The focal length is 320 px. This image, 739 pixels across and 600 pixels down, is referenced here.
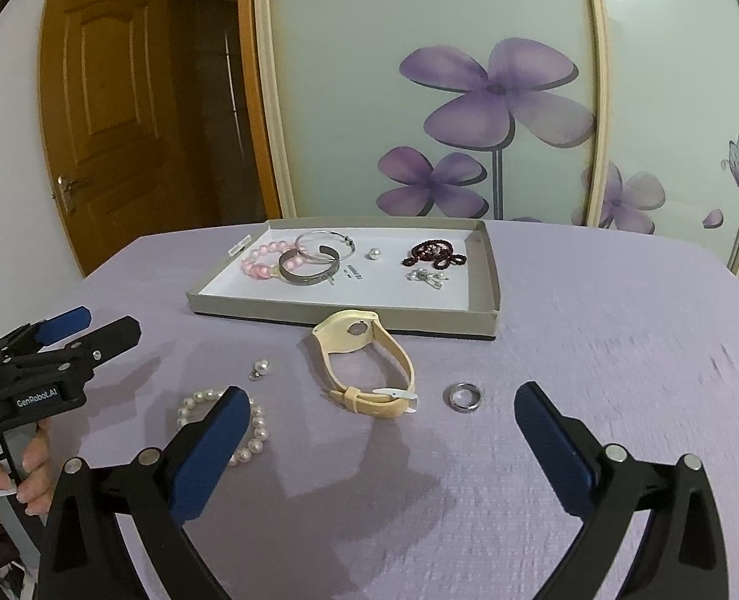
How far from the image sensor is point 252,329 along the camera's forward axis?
0.275 meters

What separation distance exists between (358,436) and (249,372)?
104mm

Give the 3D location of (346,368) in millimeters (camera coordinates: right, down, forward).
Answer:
(-16, 49, 228)

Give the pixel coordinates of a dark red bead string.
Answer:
(435, 254)

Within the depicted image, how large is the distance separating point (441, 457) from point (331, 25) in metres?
0.833

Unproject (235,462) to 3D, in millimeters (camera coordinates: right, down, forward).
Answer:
(-82, 99, 164)

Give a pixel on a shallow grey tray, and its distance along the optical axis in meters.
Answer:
[377,290], 0.306 meters

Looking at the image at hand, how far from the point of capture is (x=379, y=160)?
2.394ft

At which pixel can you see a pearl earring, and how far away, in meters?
(260, 368), 0.226 meters

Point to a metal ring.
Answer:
[463,397]

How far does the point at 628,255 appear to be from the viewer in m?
0.323

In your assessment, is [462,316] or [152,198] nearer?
[462,316]

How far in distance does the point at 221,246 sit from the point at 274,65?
1.726 ft

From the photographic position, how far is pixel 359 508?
0.463ft

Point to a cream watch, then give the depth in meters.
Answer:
(368, 368), 0.226 meters

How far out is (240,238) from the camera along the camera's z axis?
1.534 ft

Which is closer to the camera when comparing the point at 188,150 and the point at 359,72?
the point at 359,72

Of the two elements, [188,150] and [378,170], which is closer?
[378,170]

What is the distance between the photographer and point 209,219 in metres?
1.844

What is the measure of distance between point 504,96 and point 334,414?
2.404 ft

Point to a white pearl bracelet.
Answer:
(261, 434)

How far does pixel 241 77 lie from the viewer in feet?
6.534

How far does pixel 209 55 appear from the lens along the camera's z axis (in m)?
1.515
